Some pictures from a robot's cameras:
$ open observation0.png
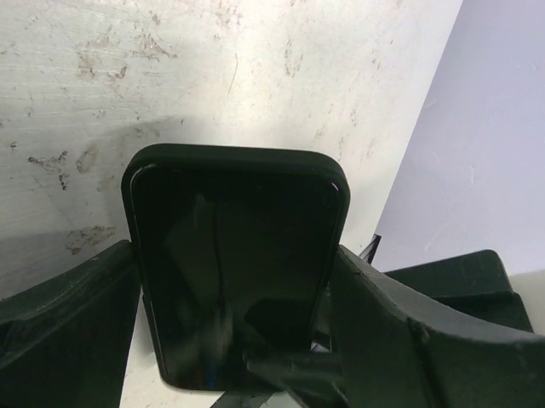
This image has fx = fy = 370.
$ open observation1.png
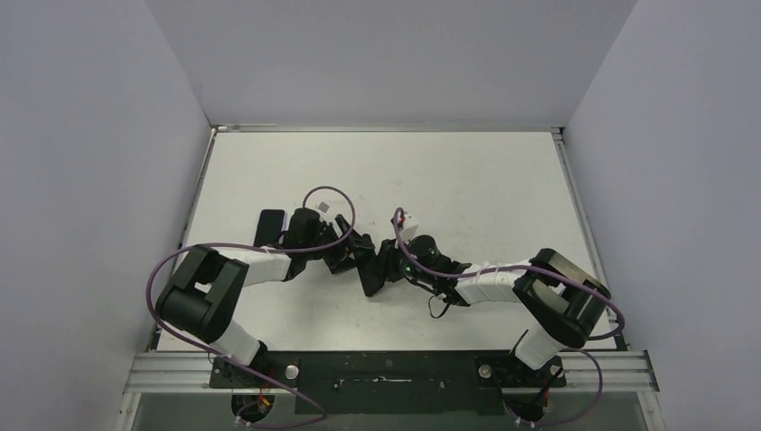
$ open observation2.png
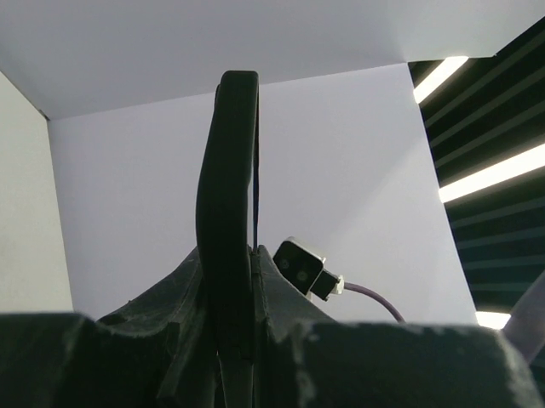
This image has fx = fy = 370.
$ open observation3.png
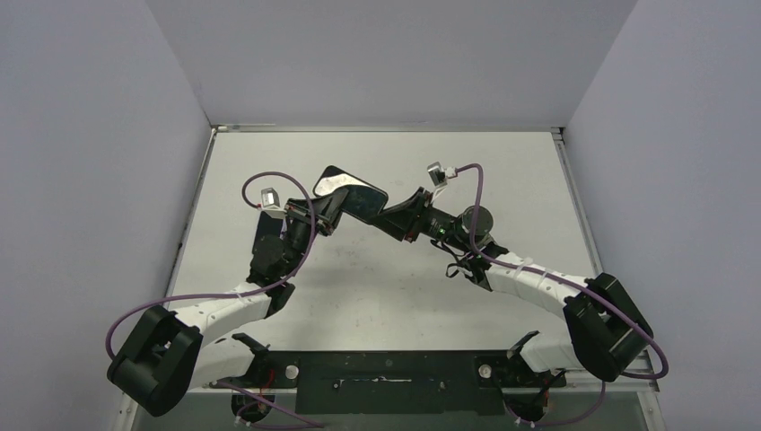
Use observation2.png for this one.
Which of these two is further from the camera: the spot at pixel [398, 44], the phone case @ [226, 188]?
The spot at pixel [398, 44].

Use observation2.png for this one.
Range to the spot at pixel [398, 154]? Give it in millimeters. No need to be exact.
969 mm.

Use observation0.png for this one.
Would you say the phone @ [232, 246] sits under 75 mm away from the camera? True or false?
False.

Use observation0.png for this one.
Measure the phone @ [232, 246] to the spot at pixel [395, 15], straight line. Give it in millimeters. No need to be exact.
313 mm.

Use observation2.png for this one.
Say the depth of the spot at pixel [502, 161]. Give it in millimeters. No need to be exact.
1611 mm.

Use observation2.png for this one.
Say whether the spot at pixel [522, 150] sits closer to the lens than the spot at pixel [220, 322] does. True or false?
False.

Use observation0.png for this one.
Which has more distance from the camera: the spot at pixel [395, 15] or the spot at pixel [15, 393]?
The spot at pixel [395, 15].

